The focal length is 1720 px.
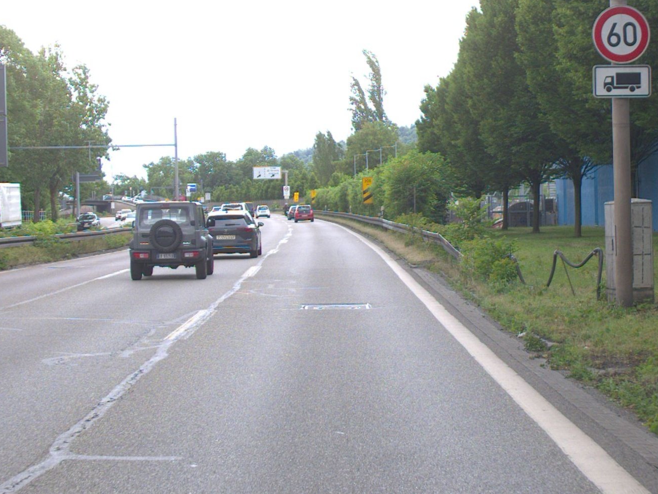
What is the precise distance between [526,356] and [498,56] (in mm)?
49408

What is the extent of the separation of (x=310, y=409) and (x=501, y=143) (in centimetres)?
5652

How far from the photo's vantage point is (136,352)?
18.8m

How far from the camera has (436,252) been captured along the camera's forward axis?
44.7 meters

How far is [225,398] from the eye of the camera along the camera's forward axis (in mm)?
14056

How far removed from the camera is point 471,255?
36.6m

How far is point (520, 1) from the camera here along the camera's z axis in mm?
65410

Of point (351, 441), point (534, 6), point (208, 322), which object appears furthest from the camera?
point (534, 6)

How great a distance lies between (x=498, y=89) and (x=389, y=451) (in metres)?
57.0

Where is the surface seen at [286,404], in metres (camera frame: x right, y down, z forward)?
(-0.33, 1.23, 13.58)

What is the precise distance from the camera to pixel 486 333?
69.8 feet

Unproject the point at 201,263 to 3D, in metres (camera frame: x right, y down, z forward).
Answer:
(-2.68, 0.35, 36.43)

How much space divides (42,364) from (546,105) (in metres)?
49.6

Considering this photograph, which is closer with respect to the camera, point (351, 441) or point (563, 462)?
point (563, 462)

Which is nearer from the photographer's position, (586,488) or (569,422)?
(586,488)

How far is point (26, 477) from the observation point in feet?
32.8

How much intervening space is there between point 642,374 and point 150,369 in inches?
184

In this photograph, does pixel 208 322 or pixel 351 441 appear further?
pixel 208 322

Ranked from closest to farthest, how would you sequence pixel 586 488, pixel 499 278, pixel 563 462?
pixel 586 488 < pixel 563 462 < pixel 499 278

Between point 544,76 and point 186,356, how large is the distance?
38336 millimetres

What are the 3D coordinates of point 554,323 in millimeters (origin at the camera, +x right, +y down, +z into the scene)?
(2857, 953, 21815)

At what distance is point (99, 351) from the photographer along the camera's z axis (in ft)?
61.5

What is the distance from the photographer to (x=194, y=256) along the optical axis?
118 ft
